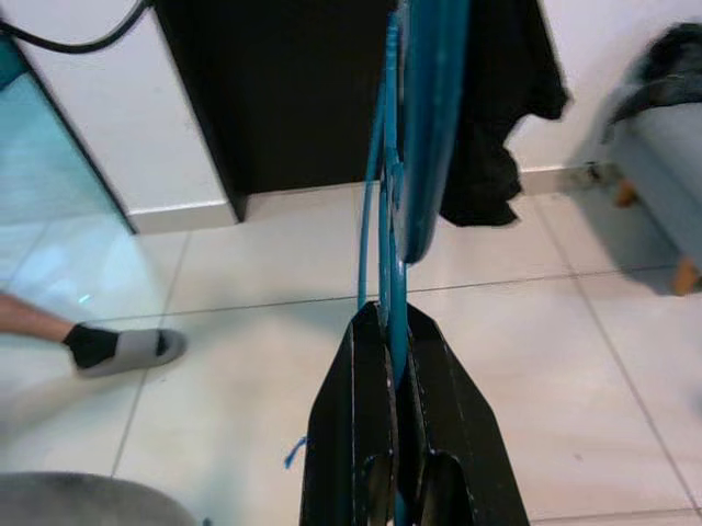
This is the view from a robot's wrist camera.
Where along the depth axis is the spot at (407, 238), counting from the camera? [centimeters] 6.6
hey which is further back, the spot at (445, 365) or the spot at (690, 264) spot at (690, 264)
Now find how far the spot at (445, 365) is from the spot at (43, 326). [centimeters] 122.9
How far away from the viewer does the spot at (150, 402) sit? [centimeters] 100.8
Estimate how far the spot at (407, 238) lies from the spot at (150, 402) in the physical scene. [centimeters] 110.7
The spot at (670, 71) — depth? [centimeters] 96.1
